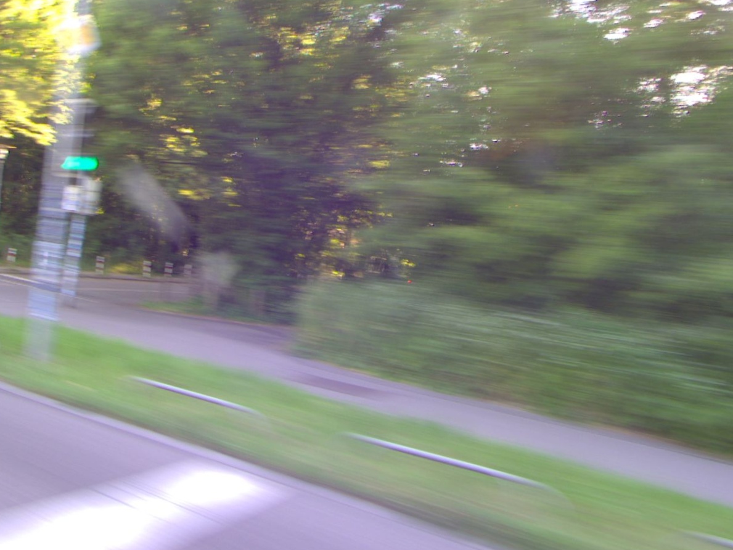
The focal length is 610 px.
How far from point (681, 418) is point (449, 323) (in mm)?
3218

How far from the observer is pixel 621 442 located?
24.6 feet

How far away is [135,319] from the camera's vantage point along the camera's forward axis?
13320mm

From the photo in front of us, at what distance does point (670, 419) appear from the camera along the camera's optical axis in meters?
7.93

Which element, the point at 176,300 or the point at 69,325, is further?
the point at 176,300

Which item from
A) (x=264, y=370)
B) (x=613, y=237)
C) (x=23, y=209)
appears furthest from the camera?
(x=23, y=209)

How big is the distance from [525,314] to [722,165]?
3.24 meters

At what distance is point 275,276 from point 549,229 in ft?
30.1

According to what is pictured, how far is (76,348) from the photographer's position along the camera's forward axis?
780 centimetres

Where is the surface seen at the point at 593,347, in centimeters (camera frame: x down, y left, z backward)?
(94, -302, -866)

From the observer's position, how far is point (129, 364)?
738 cm

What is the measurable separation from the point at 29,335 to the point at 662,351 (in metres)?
8.76

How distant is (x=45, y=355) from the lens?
6950 mm

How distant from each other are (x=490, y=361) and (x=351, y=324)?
87.5 inches

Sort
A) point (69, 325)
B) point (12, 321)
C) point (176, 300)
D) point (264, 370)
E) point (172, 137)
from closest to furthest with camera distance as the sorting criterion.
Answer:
1. point (264, 370)
2. point (12, 321)
3. point (69, 325)
4. point (172, 137)
5. point (176, 300)

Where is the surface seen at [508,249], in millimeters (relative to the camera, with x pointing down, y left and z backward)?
(-354, -2029, -9184)

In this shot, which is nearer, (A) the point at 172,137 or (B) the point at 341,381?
(B) the point at 341,381

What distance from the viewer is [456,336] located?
9385 mm

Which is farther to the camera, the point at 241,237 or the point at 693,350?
the point at 241,237

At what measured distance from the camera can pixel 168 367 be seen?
7426 mm

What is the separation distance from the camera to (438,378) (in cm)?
929

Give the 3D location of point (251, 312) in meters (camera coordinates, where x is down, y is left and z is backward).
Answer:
(0.98, 3.14, -16.42)

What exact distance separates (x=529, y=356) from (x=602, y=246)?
1.87 metres
